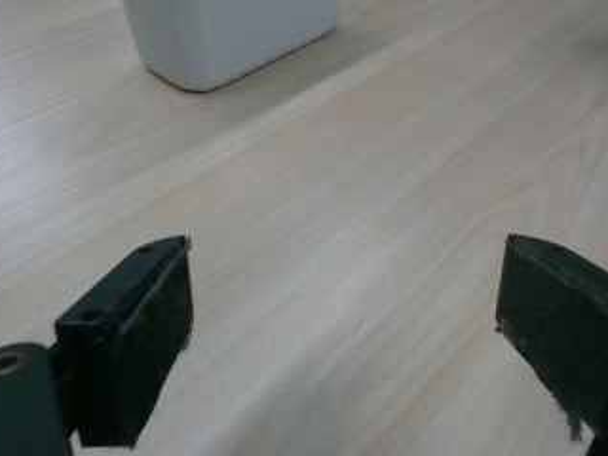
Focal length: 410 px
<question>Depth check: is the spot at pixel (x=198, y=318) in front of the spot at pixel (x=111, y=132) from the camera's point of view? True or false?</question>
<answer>True</answer>
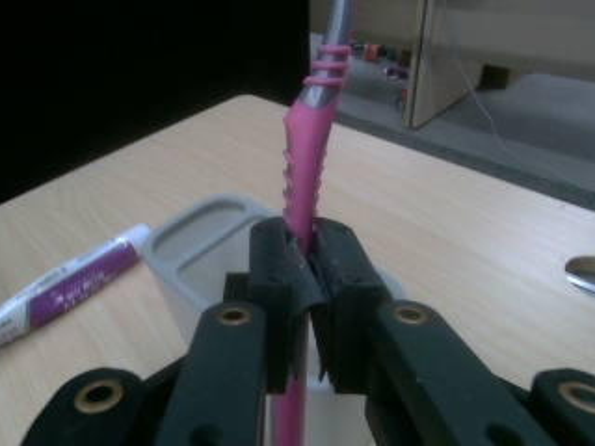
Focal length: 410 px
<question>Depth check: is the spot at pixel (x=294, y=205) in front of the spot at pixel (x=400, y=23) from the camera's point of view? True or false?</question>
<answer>True</answer>
